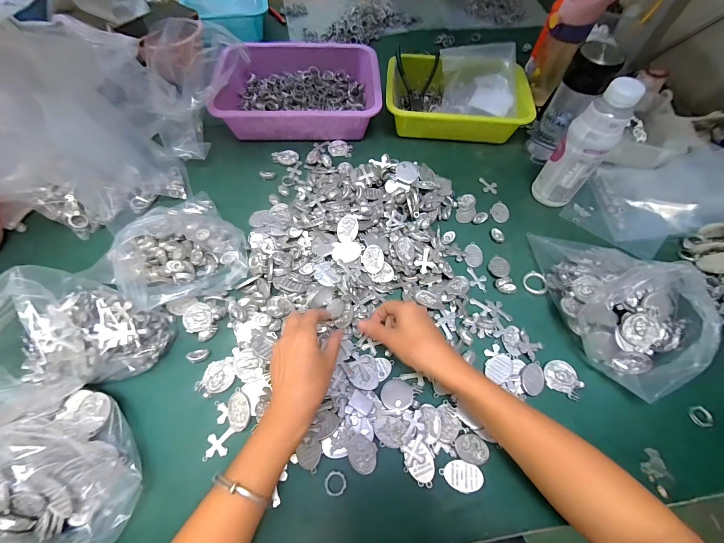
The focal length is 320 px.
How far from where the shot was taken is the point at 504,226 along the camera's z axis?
530mm

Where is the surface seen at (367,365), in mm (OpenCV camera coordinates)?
(7, 119, 403)

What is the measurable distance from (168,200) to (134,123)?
0.422 feet

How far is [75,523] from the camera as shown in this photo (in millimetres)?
321

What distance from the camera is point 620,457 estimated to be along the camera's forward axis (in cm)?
41.1

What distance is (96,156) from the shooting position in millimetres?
484

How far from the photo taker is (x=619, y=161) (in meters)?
0.626

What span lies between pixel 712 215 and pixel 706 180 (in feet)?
0.199

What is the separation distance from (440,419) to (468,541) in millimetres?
114

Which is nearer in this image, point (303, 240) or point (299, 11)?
point (303, 240)

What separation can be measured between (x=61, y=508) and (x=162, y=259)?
0.287 meters

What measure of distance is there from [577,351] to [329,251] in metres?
0.367

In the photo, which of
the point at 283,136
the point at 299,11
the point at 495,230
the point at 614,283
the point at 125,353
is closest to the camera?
the point at 125,353

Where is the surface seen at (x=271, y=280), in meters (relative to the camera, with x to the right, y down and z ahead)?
(-0.125, 0.012, 0.442)

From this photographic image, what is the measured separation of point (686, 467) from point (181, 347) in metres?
0.626

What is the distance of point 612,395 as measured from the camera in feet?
1.345

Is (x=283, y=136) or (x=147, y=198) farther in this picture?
(x=283, y=136)

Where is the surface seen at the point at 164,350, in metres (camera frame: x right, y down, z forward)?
(-0.250, 0.099, 0.404)

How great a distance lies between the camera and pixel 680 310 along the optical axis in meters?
0.405

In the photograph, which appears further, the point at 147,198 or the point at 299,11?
the point at 299,11

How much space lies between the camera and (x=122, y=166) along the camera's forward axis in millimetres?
510

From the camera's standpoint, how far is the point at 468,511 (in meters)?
0.339

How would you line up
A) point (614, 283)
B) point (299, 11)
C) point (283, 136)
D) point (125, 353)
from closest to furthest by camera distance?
point (125, 353) < point (614, 283) < point (283, 136) < point (299, 11)
